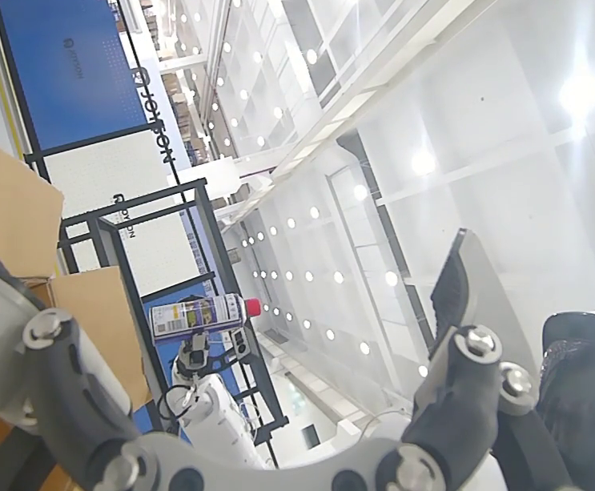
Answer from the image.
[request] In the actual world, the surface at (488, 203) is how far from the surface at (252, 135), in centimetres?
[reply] 387.1 centimetres
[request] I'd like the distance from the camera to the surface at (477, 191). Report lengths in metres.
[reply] 5.103 metres
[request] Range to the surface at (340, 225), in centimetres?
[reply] 666.6 centimetres
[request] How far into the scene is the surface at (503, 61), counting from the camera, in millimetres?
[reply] 4708 millimetres
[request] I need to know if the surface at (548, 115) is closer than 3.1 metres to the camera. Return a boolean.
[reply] false
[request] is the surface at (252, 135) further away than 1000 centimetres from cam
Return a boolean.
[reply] false
